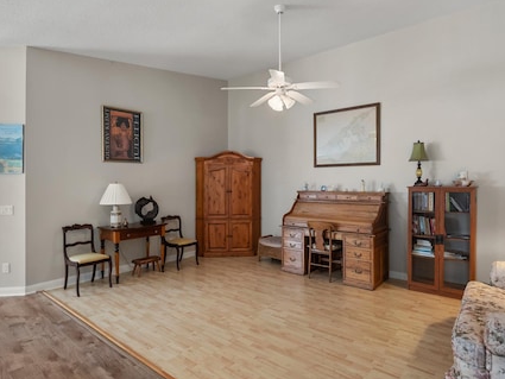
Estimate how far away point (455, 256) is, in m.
3.947
